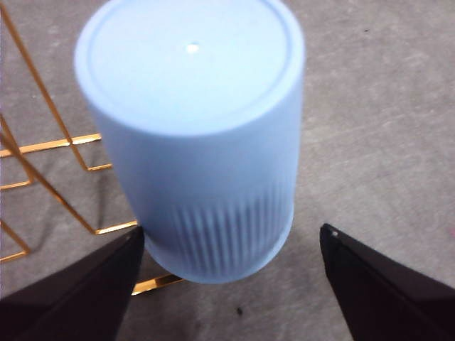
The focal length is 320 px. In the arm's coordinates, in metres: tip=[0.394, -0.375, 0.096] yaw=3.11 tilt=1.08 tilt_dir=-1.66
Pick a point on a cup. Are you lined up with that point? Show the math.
Cup: pixel (191, 121)
Spot straight below the gripper: (232, 236)
Error right in the image ~ -0.016 m
Error up in the image ~ -0.011 m (as if seen from straight overhead; perspective puts the point's pixel above the landing spot)
Image right, in the arm's axes = (cos(yaw), sin(yaw)) = (cos(3.11), sin(3.11)) = (-1.000, 0.032)
Image up, in the arm's axes = (-sin(yaw), cos(yaw)) = (-0.032, -1.000)
Move = error right * image right + error up * image up = -0.016 * (-1.000, 0.032) + (-0.011) * (-0.032, -1.000) = (0.016, 0.010) m
New position = tip + move = (0.394, -0.375) + (0.016, 0.010) = (0.410, -0.365) m
Length of the move = sqrt(0.016**2 + 0.010**2) = 0.019 m
Lined up (within 0.02 m)? 0.019 < 0.02, so yes
